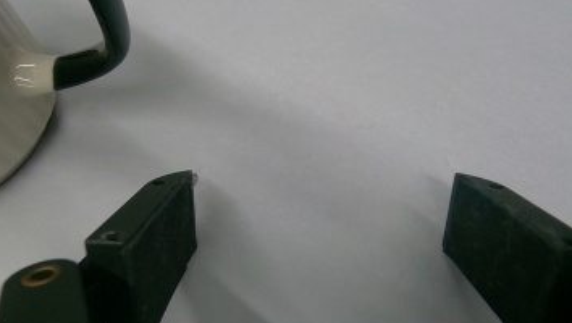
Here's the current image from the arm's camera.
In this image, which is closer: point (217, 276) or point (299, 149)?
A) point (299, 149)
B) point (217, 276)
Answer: B
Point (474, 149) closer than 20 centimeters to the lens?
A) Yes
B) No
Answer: A
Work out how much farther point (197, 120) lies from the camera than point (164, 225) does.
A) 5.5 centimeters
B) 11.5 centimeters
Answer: A
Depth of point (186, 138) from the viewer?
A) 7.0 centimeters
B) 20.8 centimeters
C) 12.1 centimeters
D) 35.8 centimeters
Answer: C
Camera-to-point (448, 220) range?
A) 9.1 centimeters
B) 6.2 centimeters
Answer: A
